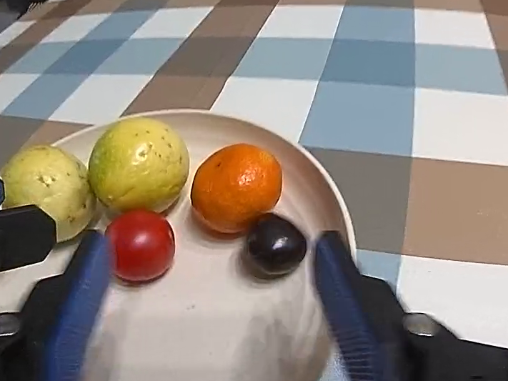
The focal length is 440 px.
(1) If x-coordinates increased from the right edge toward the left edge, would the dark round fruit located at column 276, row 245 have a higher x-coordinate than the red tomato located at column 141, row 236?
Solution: No
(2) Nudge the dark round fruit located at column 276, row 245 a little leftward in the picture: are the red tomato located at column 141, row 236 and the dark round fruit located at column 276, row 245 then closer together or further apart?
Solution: Closer together
